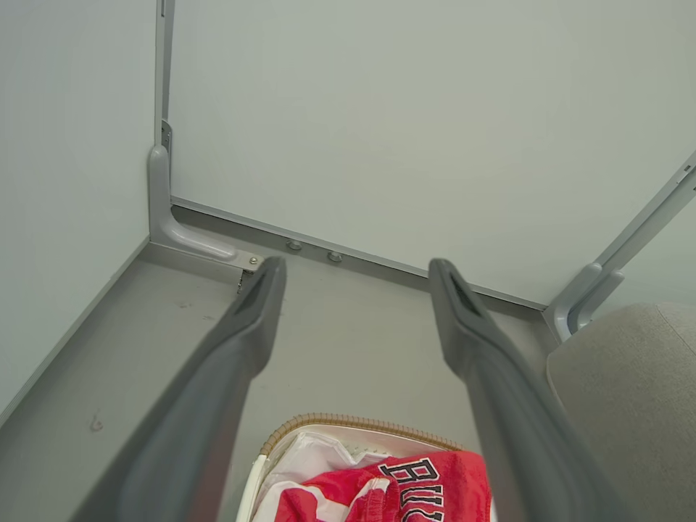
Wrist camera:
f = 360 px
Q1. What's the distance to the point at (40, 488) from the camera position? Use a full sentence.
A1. The camera's distance to the point at (40, 488) comes out to 40.0 centimetres.

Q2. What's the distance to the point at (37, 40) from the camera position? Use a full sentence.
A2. The camera's distance to the point at (37, 40) comes out to 26.8 centimetres.

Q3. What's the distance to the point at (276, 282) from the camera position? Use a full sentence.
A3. The camera's distance to the point at (276, 282) comes out to 9.6 centimetres.

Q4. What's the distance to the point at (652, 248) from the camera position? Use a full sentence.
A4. The camera's distance to the point at (652, 248) comes out to 77.9 centimetres.

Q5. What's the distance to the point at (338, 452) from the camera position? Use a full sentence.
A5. The camera's distance to the point at (338, 452) comes out to 44.2 centimetres.

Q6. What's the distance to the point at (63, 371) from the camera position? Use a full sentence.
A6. The camera's distance to the point at (63, 371) comes out to 50.0 centimetres.

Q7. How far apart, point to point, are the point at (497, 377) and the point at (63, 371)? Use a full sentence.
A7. The straight-line distance between the point at (497, 377) and the point at (63, 371) is 63.2 centimetres.

